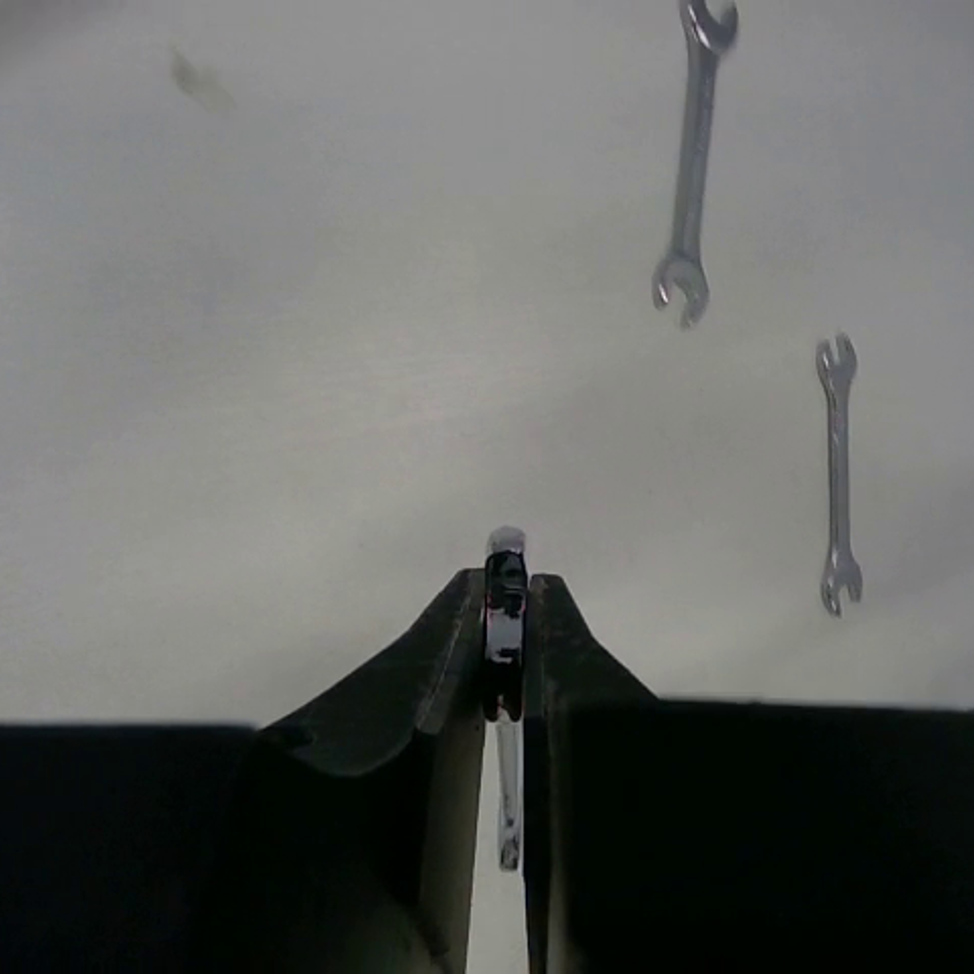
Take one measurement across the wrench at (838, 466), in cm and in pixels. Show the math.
Real size: about 17.2 cm
Edge pixels: (836, 337), (841, 613)
Apparent size = sqrt((841 - 836)^2 + (613 - 337)^2) = 276 px
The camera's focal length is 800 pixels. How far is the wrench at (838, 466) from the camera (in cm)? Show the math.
Distance from the camera = focal length * real size / apparent size = 800 * 17.2 / 276 = 49.9 cm
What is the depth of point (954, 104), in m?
0.558
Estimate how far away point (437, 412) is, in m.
0.331
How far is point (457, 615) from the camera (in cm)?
12.1
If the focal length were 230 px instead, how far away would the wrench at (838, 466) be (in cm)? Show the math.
Distance from the camera = focal length * real size / apparent size = 230 * 17.2 / 276 = 14.3 cm
